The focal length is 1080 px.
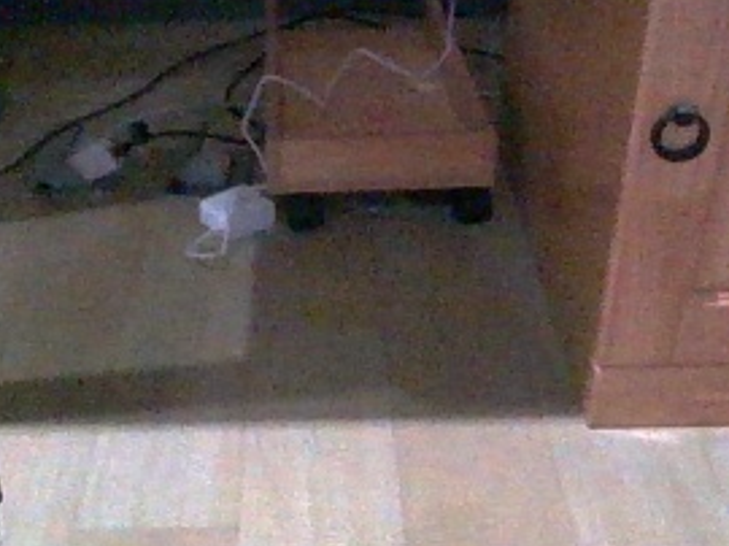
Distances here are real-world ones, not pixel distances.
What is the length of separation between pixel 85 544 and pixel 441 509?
276 mm

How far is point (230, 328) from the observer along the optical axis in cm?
104.6

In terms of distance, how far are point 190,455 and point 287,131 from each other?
47.0 centimetres

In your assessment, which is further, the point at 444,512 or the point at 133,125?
the point at 133,125

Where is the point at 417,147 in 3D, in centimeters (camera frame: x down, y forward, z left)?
(-14.4, 122.7, -5.9)

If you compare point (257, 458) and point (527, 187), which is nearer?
point (257, 458)

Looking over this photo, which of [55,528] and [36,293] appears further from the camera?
[36,293]

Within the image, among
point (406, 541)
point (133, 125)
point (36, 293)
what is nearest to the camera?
point (406, 541)

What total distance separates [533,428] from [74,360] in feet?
1.40

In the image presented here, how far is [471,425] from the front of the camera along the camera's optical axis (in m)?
0.93

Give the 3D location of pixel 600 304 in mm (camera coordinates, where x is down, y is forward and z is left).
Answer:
(24, 873, -190)

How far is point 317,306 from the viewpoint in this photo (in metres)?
1.07

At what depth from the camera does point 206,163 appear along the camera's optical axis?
1.32 m

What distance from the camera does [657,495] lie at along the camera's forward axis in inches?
33.94

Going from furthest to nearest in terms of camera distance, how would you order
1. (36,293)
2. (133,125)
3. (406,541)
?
(133,125) → (36,293) → (406,541)

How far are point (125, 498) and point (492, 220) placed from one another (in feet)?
1.77

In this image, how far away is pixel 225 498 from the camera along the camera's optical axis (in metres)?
0.86

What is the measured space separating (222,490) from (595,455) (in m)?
0.31

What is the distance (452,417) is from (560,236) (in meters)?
0.20

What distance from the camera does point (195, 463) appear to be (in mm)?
893

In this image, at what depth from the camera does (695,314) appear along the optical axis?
878 millimetres

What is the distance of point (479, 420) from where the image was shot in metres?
0.94

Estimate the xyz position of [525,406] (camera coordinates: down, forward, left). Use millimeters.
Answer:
(117, 952, -140)
